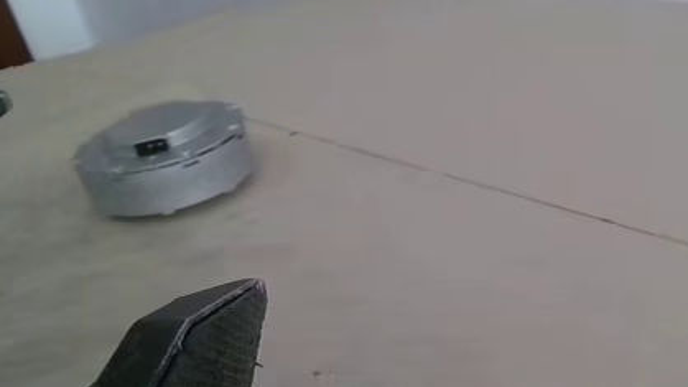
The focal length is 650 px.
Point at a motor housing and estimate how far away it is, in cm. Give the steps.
Position in the image: (165, 158)
Edge pixels: (82, 185), (246, 130)
Span in pixels = √((246 - 82)² + (185 - 130)²) = 173 px
Actual span ≈ 8.9 cm
Distance from the camera = focal length × actual span / span in pixels = 650 × 8.9 / 173 = 33.4 cm
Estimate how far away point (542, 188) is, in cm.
30.8
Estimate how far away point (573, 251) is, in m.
0.258
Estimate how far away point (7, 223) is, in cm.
36.5
